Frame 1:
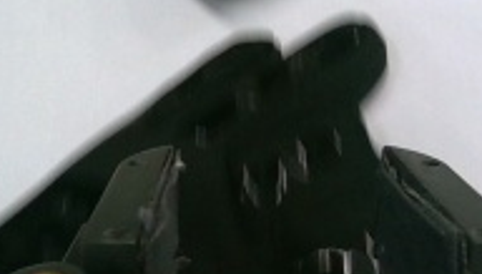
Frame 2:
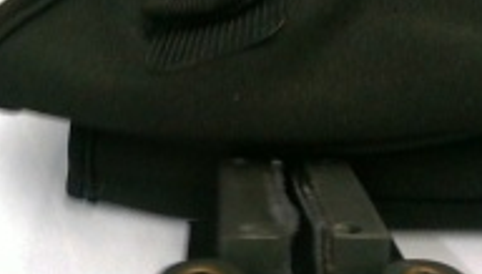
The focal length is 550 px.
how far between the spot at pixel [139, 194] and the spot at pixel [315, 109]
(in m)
0.04 m or so.
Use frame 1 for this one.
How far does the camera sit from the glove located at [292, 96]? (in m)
That's 0.18 m.
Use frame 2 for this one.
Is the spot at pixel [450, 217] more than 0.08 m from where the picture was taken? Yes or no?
Yes.
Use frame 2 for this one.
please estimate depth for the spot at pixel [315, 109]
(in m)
It's roughly 0.09 m from the lens.
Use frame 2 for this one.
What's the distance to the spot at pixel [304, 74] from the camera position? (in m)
Depth: 0.09 m.
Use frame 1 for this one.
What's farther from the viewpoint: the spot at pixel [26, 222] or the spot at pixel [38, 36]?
The spot at pixel [38, 36] is further.
